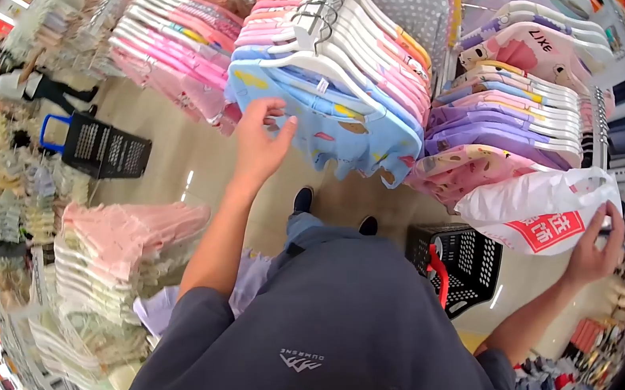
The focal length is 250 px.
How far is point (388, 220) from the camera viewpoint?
4.595 ft

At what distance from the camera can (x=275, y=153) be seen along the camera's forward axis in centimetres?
34.1

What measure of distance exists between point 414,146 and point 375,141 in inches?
3.73

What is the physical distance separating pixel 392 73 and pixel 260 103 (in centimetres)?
23.3

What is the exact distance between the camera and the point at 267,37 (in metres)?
0.376

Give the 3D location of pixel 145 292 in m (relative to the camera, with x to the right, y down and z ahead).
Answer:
(-0.563, 0.351, 0.650)

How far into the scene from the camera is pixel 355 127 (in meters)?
0.457

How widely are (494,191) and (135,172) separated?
1.921 meters

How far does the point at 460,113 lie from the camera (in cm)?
42.3

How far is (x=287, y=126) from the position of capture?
35.5cm

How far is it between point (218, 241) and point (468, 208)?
49.6 centimetres

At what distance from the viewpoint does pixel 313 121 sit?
50.9cm

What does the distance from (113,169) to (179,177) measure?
493 millimetres

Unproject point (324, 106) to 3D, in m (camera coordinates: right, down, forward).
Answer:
(0.025, -0.169, 0.447)

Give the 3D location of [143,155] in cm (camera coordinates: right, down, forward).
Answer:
(-120.4, -26.3, 142.4)

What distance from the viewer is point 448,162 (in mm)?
461

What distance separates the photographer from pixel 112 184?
1.470 m
